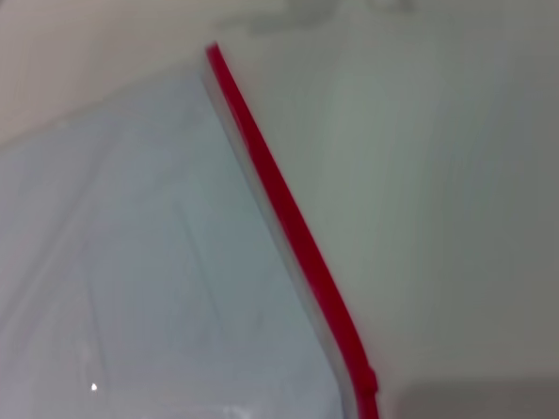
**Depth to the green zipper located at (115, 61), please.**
Not in frame.

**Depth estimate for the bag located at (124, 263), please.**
Roughly 0.298 meters.

